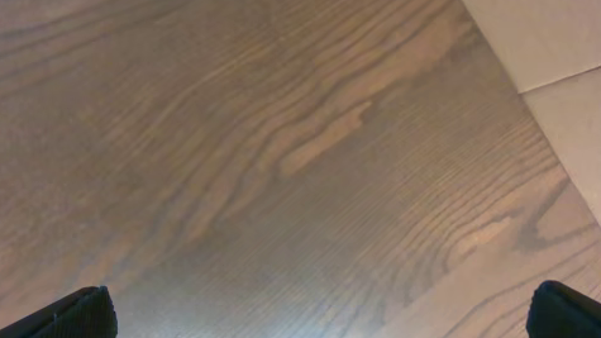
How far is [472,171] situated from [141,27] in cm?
36.7

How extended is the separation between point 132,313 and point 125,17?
27.4 cm

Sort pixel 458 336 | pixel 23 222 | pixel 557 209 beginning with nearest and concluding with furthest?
pixel 23 222 < pixel 458 336 < pixel 557 209

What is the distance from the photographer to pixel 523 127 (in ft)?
1.486

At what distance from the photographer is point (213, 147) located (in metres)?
0.394

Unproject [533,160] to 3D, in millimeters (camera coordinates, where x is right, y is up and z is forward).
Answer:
(262, 10, 453)

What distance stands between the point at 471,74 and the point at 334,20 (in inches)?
6.38

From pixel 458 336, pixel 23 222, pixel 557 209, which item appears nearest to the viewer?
pixel 23 222

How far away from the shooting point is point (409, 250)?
0.422 m

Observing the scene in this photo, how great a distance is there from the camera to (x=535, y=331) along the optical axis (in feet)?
0.303

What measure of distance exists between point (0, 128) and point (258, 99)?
22.8 centimetres

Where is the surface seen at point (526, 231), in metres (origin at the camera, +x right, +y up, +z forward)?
(0.252, -0.069, 0.447)

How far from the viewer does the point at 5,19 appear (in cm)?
36.9

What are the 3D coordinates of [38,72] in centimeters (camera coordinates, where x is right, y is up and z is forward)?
(-23.5, 8.6, 37.2)

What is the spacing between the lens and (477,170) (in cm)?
44.0

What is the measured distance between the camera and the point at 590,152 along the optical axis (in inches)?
16.34

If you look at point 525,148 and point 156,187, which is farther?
point 525,148

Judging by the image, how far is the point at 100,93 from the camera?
380 mm

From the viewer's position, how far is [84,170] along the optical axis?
0.374m

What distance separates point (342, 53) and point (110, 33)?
22.3cm

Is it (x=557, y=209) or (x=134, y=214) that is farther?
(x=557, y=209)

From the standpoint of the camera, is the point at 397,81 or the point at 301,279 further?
the point at 397,81

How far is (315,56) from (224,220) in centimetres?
18.7
